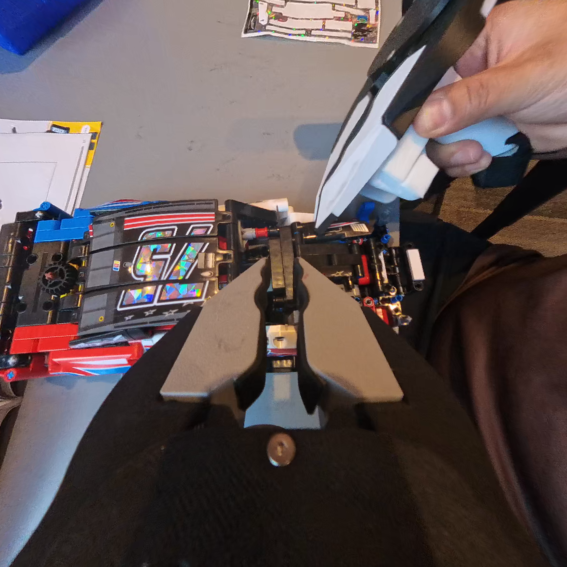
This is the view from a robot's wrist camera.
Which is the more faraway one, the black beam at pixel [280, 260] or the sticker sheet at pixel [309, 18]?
sticker sheet
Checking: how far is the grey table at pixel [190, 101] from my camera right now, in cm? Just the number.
25.5
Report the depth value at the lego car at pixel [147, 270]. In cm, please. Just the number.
13.5
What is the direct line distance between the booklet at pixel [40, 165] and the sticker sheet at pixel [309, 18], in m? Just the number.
0.342
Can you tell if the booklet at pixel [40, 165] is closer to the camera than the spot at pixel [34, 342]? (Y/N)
N
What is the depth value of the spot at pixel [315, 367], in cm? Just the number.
7.1
